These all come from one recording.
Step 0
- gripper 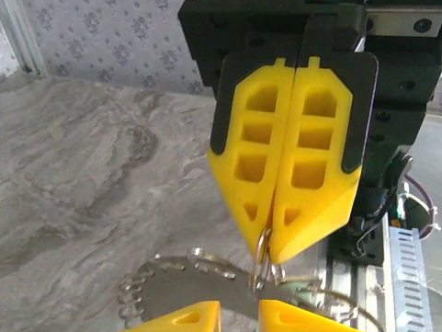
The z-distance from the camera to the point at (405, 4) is 130 mm.
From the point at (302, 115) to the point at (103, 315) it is 363 mm.
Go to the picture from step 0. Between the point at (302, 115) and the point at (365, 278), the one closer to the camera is the point at (302, 115).
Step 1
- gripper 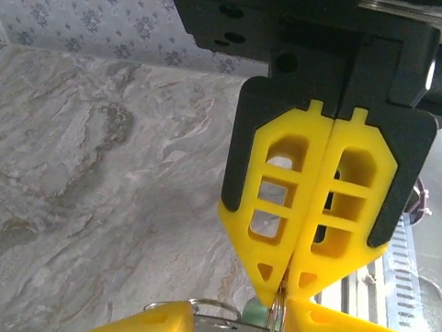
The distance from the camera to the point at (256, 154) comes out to 101 mm.
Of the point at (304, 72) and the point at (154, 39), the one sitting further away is the point at (154, 39).
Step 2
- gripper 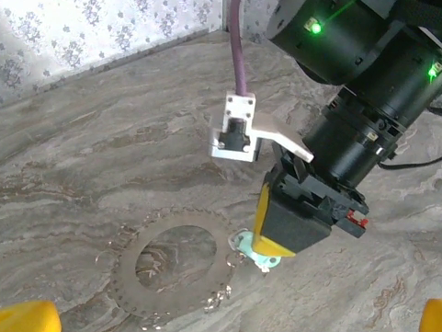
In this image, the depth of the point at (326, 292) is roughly 360 mm.
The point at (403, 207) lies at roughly 455 mm from the camera.
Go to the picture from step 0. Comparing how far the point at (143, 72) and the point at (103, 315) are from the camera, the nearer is the point at (103, 315).
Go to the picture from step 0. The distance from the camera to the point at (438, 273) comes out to 422 mm.
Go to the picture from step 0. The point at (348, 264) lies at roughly 437 mm from the camera.
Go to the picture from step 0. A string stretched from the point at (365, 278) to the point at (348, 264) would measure 26 mm.
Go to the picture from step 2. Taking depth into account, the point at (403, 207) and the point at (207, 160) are 271 mm apart.
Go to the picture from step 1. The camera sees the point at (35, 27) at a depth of 812 mm.
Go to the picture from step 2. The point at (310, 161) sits 267 mm from the camera.
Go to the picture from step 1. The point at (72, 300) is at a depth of 377 mm.
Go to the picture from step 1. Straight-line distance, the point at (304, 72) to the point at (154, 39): 724 mm.
